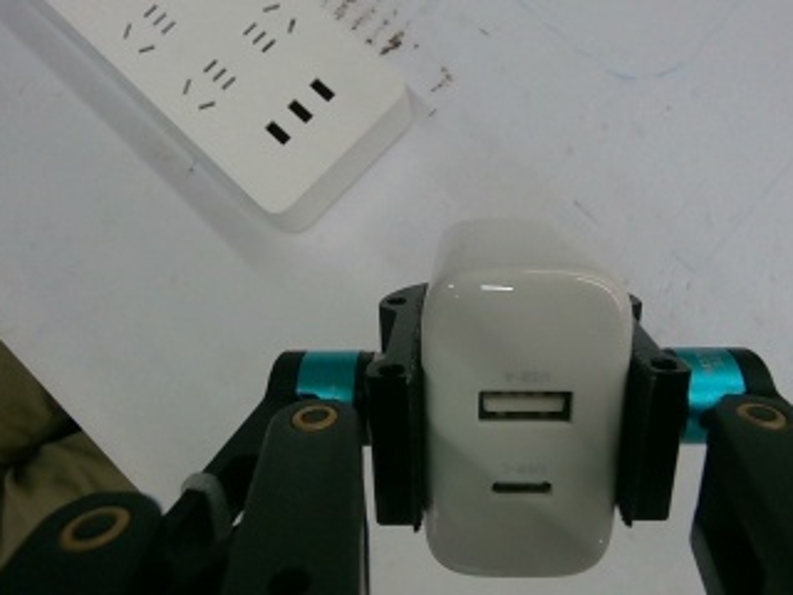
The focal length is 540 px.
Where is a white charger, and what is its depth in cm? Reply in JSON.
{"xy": [526, 313], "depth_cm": 7.6}
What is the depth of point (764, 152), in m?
0.263
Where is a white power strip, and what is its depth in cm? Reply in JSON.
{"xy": [283, 97], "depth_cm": 24.2}
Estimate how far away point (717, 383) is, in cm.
8.4
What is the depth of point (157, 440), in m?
0.248
